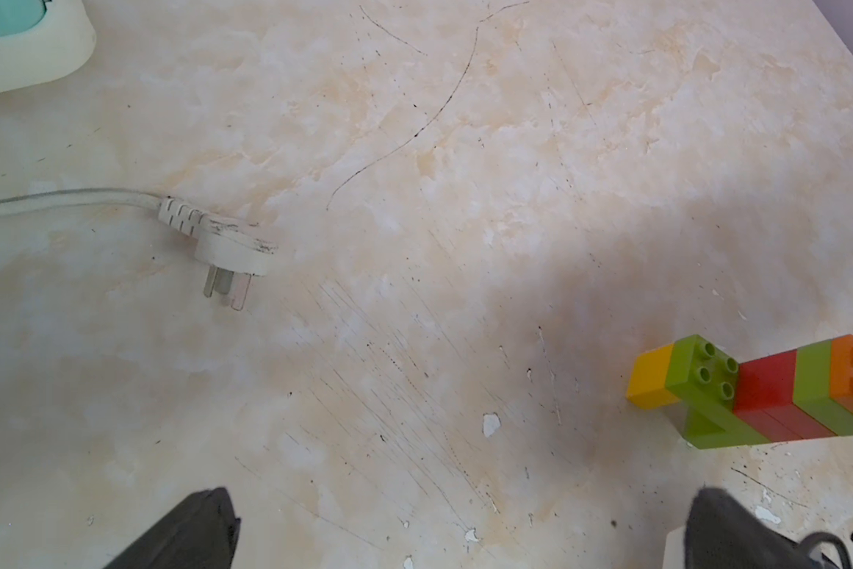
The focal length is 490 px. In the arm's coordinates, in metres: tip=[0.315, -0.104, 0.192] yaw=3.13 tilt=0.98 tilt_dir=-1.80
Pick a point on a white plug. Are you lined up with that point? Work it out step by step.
White plug: pixel (233, 251)
Spot straight below the gripper: (341, 516)
Offset right in the image ≈ -0.069 m
Offset up in the image ≈ 0.111 m
Image right, in the arm's axes = (cos(yaw), sin(yaw)) = (cos(3.13), sin(3.13)) = (-1.000, 0.012)
Image up, in the arm's axes = (-sin(yaw), cos(yaw)) = (-0.012, -1.000)
Move = offset right × image right + offset up × image up = -0.069 × (-1.000, 0.012) + 0.111 × (-0.012, -1.000) = (0.068, -0.112) m
Target = tip + move = (0.315, -0.104) + (0.068, -0.112) = (0.383, -0.216) m
Distance to move = √(0.068² + (-0.112)²) = 0.131 m
Lined up (within 0.02 m)? 0.131 ≥ 0.02, so no
